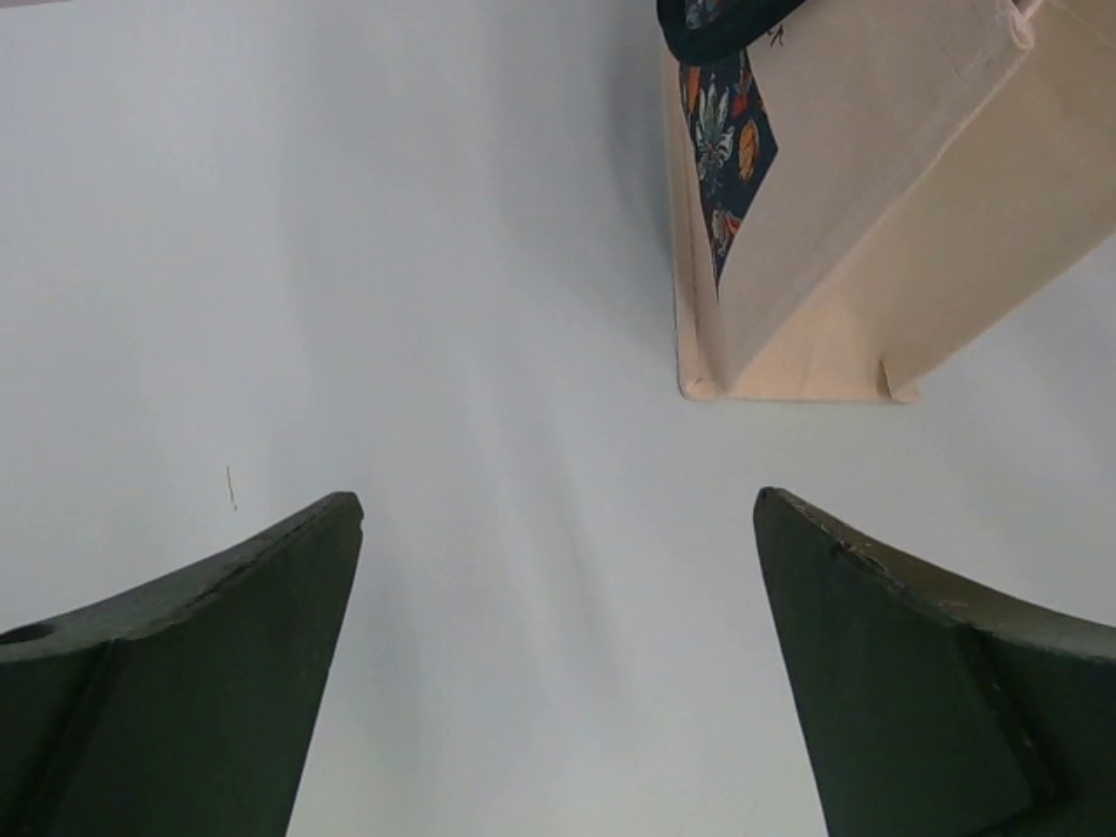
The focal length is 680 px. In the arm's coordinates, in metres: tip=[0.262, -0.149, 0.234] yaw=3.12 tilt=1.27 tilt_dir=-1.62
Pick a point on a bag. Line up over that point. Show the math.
Bag: pixel (893, 166)
Going straight down, the gripper lands at: (523, 620)
Gap right in the picture: about 0.116 m
Gap up in the picture: about 0.126 m
Picture right, in the arm's axes = (cos(yaw), sin(yaw)) = (cos(3.12), sin(3.12)) = (-1.000, 0.022)
Picture up, in the arm's axes = (-sin(yaw), cos(yaw)) = (-0.022, -1.000)
Move = gap right * picture right + gap up * picture up = 0.116 * (-1.000, 0.022) + 0.126 * (-0.022, -1.000) = (-0.119, -0.123) m
Target = tip + move = (0.262, -0.149) + (-0.119, -0.123) = (0.143, -0.272) m
Distance to move = sqrt((-0.119)^2 + (-0.123)^2) = 0.171 m
Already lined up (within 0.02 m)? 0.171 >= 0.02, so no
